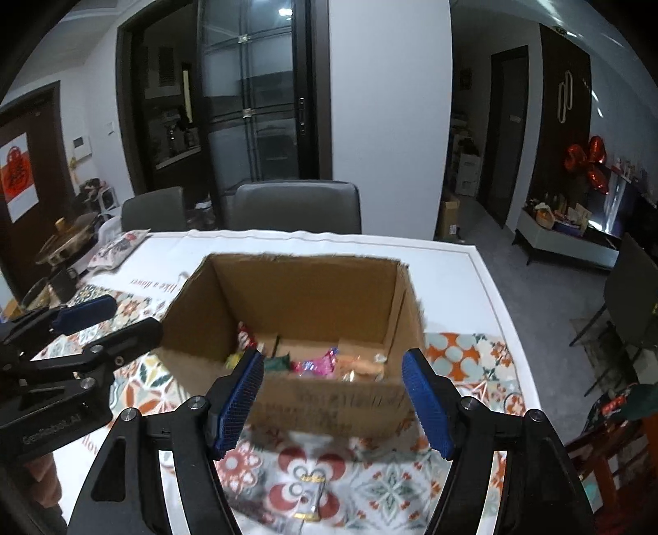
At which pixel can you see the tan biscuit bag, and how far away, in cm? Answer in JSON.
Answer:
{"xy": [362, 366], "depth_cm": 28.0}

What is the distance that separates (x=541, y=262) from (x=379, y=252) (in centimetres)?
222.2

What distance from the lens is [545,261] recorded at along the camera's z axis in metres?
1.809

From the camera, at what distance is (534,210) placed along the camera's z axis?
1.588m

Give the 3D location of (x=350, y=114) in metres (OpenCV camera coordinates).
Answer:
(0.084, -0.828, 1.044)

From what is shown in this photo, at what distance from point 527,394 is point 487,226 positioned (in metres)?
2.578

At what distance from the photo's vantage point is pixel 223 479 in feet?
0.679

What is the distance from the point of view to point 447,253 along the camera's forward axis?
1.829 feet

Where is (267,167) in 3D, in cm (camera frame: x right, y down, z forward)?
(-40.1, -70.6, 139.7)

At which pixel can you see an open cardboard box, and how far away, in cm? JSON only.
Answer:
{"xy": [304, 283], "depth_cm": 29.5}

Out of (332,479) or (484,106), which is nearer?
(332,479)

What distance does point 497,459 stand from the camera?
207 mm

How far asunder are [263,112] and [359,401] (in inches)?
59.43

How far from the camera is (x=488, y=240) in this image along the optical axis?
2064 millimetres

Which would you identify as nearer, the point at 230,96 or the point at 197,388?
the point at 197,388

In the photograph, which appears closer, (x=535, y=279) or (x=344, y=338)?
(x=344, y=338)

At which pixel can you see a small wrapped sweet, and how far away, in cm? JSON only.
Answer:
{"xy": [310, 496], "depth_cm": 19.4}

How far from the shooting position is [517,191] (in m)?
1.902

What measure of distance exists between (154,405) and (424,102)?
1436mm

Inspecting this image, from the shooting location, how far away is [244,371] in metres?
0.099
